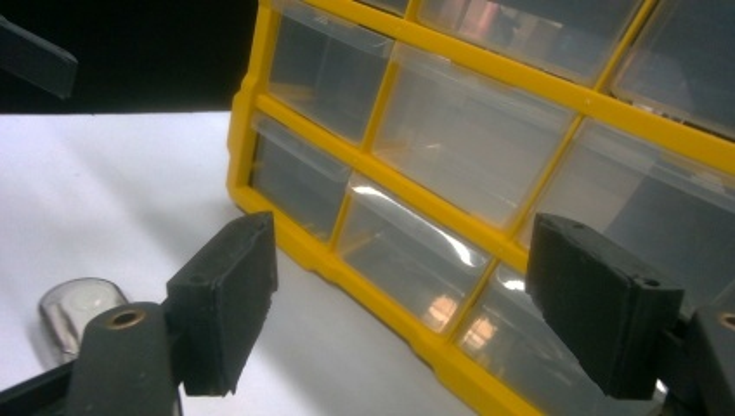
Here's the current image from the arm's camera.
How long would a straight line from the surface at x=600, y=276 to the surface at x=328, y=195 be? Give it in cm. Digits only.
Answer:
26.1
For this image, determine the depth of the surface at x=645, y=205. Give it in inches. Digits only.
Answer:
7.5
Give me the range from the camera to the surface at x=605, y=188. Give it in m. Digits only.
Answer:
0.200
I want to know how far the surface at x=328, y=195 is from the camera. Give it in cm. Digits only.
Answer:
32.0
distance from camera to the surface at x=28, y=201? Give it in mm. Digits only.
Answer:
300
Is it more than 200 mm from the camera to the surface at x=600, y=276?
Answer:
no
